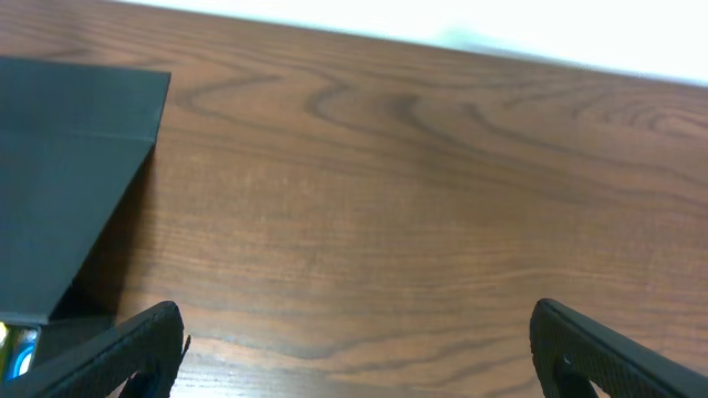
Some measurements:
From the fingertips, how far forward (along the gripper axis) is the lid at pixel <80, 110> in metres? Number only.
=> 0.291
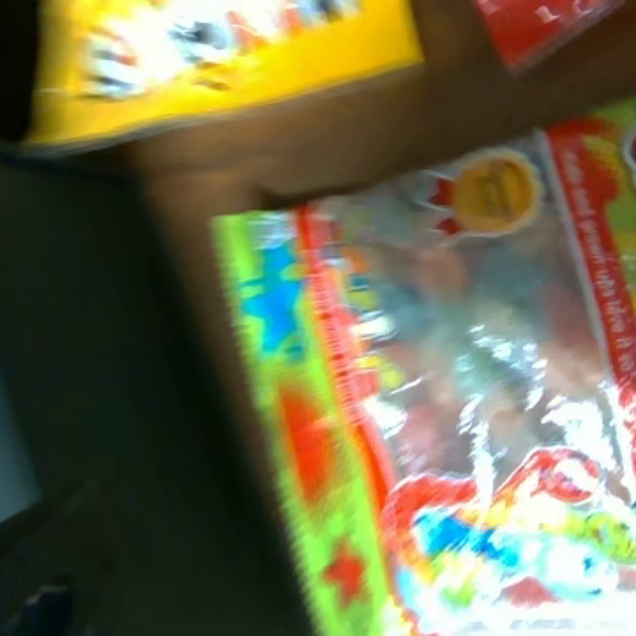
From the fingertips, how far forward (along the gripper axis) is the Haribo bag at pixel <612, 308> in metres? Number only.
=> 0.054
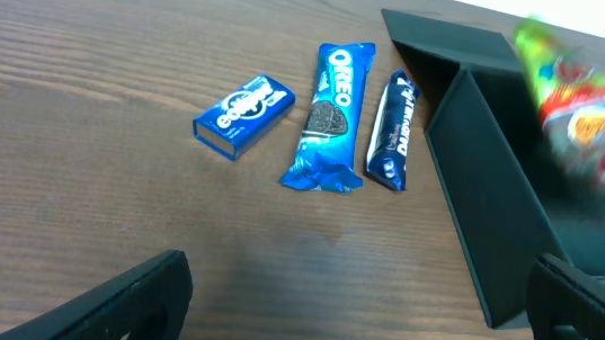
From the fingertips, how far forward (along the gripper axis) is the blue Oreo packet at pixel <321, 170> in metres? Number only.
=> 0.150
